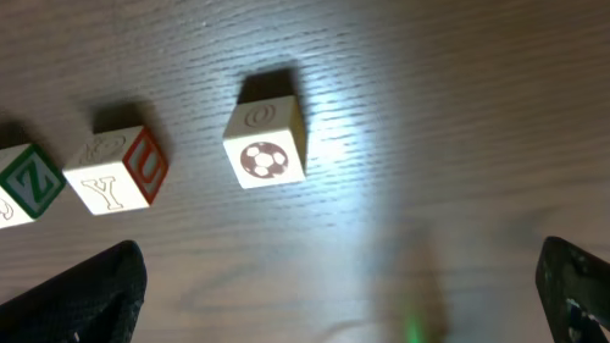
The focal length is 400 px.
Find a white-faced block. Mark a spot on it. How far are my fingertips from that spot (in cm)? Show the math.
Where the fingertips would meet: at (332, 273), depth ≈ 9.5 cm
White-faced block: at (265, 137), depth ≈ 16.8 cm
Ahead = object depth - fingertip depth = 16.8 - 9.5 = 7.3 cm
Right of the fingertips ≈ -2.8 cm
Down from the fingertips ≈ -3.1 cm
Straight-line distance = √(ahead² + right² + down²) = √(7.3² + (-2.8)² + (-3.1)²) = 8.4 cm
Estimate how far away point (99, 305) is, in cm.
8.0
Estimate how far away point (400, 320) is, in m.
0.296
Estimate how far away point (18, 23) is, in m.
0.170
